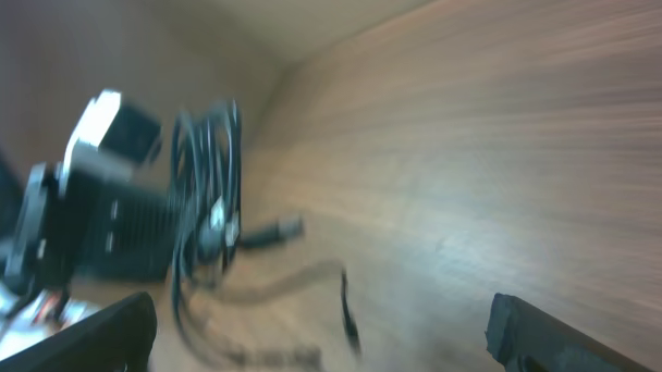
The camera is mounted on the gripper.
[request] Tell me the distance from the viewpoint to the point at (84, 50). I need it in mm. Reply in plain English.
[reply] Approximately 758 mm.
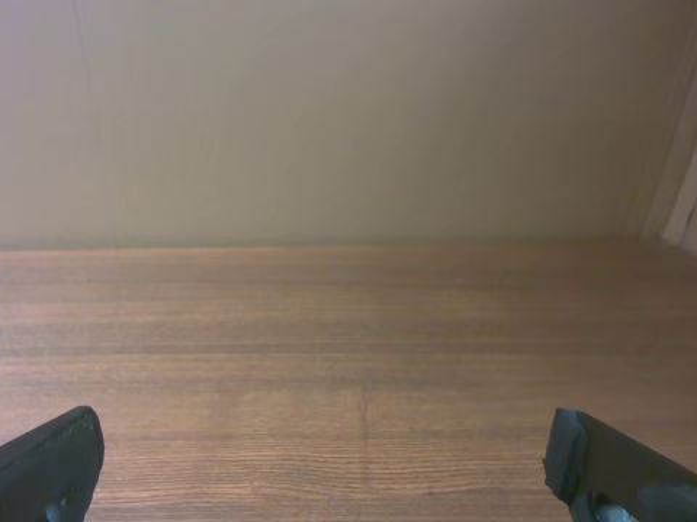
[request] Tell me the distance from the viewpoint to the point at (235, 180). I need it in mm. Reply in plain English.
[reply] Approximately 597 mm.
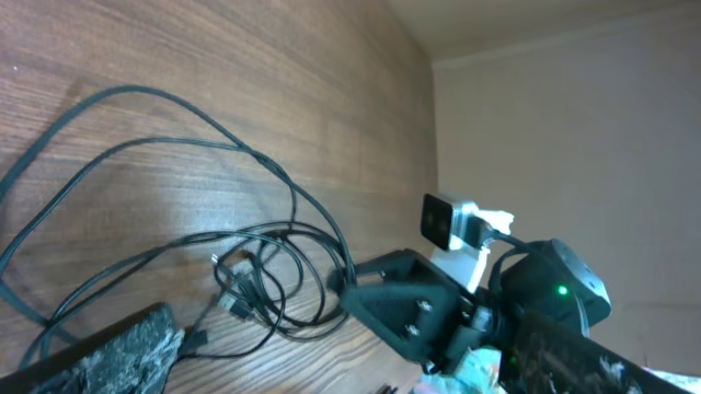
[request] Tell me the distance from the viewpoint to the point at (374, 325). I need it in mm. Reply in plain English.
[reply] Approximately 245 mm.
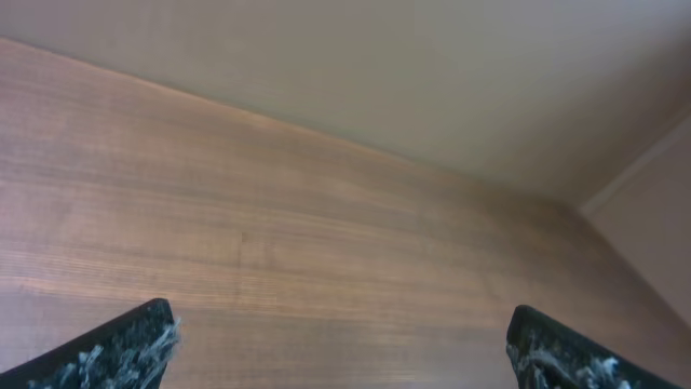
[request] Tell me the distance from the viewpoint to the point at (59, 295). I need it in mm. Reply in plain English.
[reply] Approximately 272 mm.
